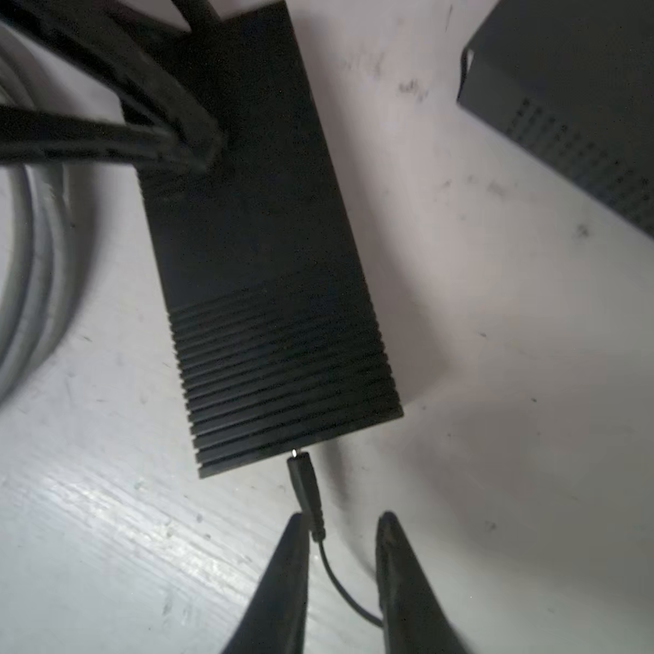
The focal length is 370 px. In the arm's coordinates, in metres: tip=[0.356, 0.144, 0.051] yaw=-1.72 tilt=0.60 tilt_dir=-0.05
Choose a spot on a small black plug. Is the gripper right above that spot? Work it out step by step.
Small black plug: pixel (302, 480)
Where the gripper would land: (347, 484)
Offset right in the picture ≈ -0.013 m
Offset up in the picture ≈ 0.006 m
Picture right, in the arm's axes = (cos(yaw), sin(yaw)) = (cos(-1.72), sin(-1.72)) = (-0.149, -0.989)
Picture up, in the arm's axes = (-sin(yaw), cos(yaw)) = (0.989, -0.149)
Move = offset right × picture right + offset up × picture up = -0.013 × (-0.149, -0.989) + 0.006 × (0.989, -0.149) = (0.008, 0.012) m
New position = tip + move = (0.356, 0.144) + (0.008, 0.012) = (0.364, 0.156) m
Length of the move = √(0.008² + 0.012²) = 0.014 m
Lined up (within 0.02 m)? 0.014 < 0.02, so yes
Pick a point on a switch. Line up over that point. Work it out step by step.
Switch: pixel (276, 284)
Where the gripper would land: (347, 484)
Offset right in the picture ≈ -0.021 m
Offset up in the picture ≈ 0.064 m
Picture right, in the arm's axes = (cos(yaw), sin(yaw)) = (cos(-1.72), sin(-1.72)) = (-0.149, -0.989)
Picture up, in the arm's axes = (-sin(yaw), cos(yaw)) = (0.989, -0.149)
Move = offset right × picture right + offset up × picture up = -0.021 × (-0.149, -0.989) + 0.064 × (0.989, -0.149) = (0.066, 0.011) m
New position = tip + move = (0.356, 0.144) + (0.066, 0.011) = (0.422, 0.155) m
Length of the move = √(0.066² + 0.011²) = 0.067 m
Lined up before the move (within 0.02 m)? 0.067 ≥ 0.02, so no
